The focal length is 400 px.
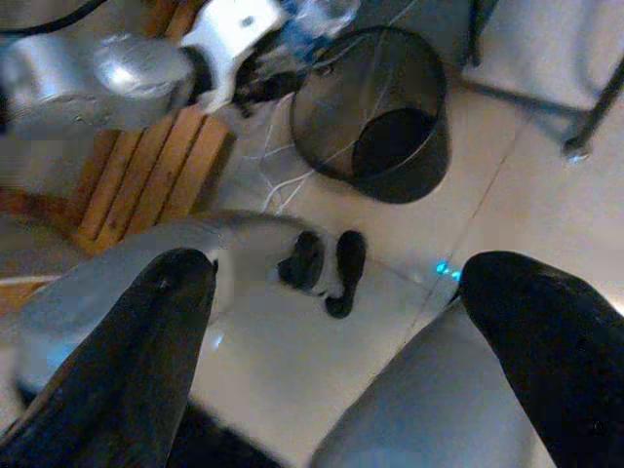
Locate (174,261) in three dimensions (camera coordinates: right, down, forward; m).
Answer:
(-0.031, 0.007, 0.088)

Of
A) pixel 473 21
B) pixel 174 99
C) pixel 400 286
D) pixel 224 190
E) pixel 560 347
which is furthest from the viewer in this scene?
pixel 224 190

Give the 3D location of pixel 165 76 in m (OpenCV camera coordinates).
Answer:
(-0.107, -0.112, 0.289)

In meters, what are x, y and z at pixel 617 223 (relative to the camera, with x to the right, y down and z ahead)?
(0.473, -0.009, 0.607)

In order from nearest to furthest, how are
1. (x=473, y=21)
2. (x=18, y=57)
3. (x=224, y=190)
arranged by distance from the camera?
(x=18, y=57)
(x=473, y=21)
(x=224, y=190)

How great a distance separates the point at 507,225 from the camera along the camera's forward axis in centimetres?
67.7

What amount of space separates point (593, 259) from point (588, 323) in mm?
681

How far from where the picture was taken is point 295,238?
476 millimetres

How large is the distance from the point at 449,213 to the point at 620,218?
25.2 centimetres

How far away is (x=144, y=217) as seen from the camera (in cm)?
93.3

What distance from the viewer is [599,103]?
533 mm

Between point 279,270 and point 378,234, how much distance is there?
0.352 meters

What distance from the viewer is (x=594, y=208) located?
0.623m

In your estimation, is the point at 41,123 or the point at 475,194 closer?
the point at 41,123

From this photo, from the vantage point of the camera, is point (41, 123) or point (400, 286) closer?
point (41, 123)

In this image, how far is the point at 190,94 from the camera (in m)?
0.322

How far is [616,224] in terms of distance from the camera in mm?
608

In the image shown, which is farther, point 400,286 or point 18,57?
point 400,286

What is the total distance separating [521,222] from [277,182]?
498mm

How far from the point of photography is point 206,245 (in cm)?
33.0

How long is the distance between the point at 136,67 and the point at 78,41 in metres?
0.037

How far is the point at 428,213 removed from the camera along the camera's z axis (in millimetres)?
736

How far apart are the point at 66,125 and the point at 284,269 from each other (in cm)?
27.0
